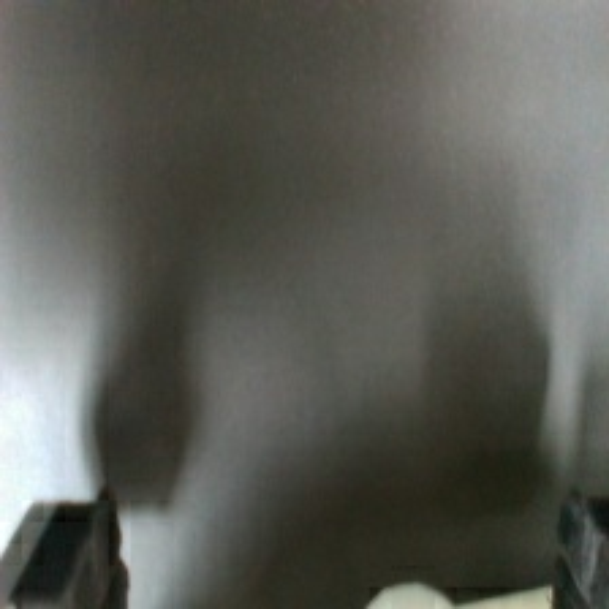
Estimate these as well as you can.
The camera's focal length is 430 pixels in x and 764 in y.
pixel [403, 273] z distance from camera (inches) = 3
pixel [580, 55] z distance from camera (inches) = 3
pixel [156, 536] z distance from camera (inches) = 4
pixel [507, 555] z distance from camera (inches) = 4
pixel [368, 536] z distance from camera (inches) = 4
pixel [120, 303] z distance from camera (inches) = 3
